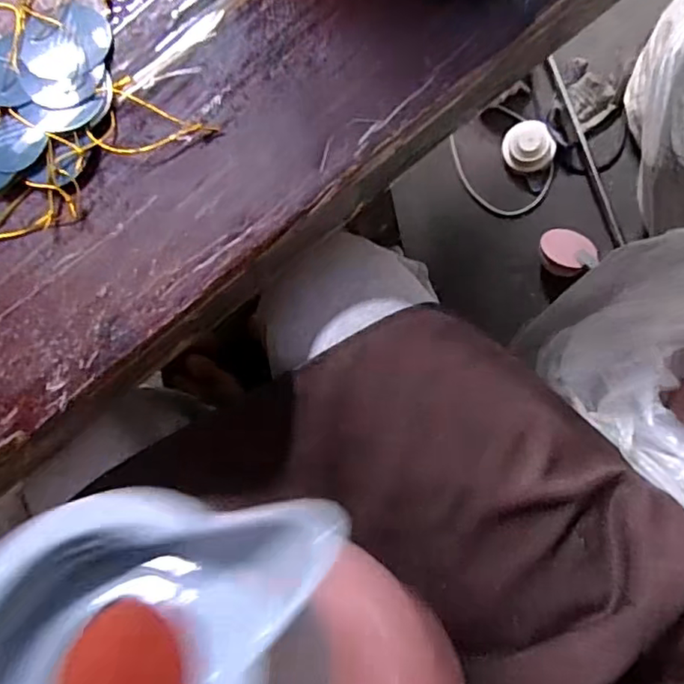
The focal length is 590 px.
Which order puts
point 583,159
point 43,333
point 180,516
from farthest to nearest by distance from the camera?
1. point 583,159
2. point 43,333
3. point 180,516

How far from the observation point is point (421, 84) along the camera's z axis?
1.029ft

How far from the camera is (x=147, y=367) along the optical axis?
365mm

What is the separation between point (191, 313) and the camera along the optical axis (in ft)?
1.102

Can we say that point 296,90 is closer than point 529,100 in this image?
Yes

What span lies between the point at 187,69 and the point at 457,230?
0.730 metres

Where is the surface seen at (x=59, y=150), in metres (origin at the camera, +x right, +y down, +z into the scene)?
(-0.159, -0.108, 0.333)

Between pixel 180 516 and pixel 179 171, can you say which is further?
pixel 179 171

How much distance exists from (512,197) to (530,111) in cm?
15.4

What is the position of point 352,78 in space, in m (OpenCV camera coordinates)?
(0.005, -0.143, 0.319)

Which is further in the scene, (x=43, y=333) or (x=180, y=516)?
(x=43, y=333)

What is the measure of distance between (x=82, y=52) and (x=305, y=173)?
152mm

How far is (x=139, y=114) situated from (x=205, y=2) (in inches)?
2.90

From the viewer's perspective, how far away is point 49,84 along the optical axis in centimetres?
34.0

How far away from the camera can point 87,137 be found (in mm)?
335

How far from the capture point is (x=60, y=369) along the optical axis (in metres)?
0.334

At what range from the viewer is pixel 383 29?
12.56 inches

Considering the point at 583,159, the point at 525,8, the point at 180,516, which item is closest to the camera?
the point at 180,516

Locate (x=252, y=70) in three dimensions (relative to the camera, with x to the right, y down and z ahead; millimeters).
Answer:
(-50, -151, 328)

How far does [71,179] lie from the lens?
33.4cm

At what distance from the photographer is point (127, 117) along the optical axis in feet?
1.102

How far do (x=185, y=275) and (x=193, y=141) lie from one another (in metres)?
0.075

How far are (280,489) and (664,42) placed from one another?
86.4cm
